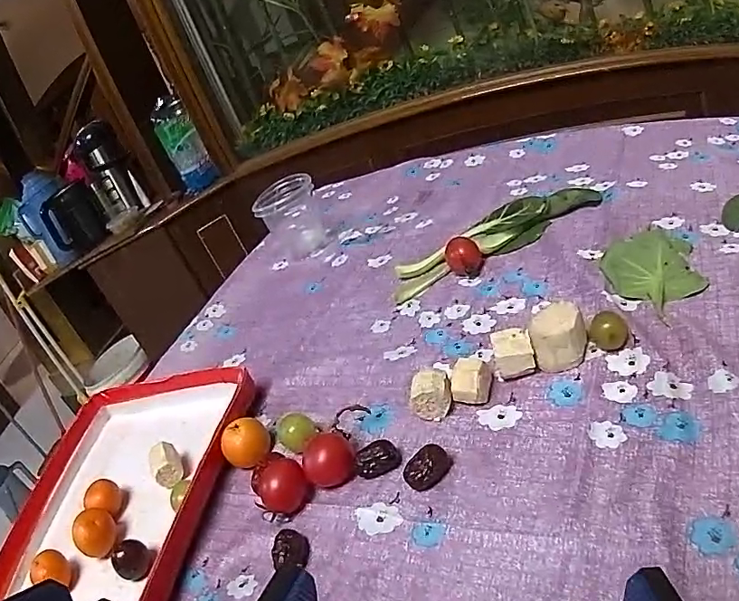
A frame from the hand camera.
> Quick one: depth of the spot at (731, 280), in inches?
13.2 in
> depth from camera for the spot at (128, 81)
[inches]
61.8 in
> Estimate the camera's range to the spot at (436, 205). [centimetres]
64.7 cm
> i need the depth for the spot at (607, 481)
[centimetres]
24.5 cm
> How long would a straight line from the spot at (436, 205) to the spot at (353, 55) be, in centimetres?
93.0 cm
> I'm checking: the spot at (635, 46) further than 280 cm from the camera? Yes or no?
no
